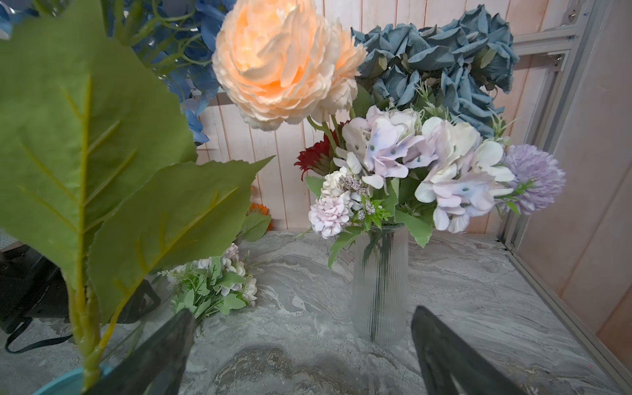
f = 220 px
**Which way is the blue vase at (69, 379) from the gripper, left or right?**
Left.

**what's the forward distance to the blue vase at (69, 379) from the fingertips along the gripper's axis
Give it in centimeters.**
~1.5 cm.

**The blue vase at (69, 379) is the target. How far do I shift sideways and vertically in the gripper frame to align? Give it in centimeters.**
Left 14.6 cm and down 7.5 cm.

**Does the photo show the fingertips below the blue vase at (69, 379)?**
No.

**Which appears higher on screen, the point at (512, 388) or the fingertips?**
The fingertips.

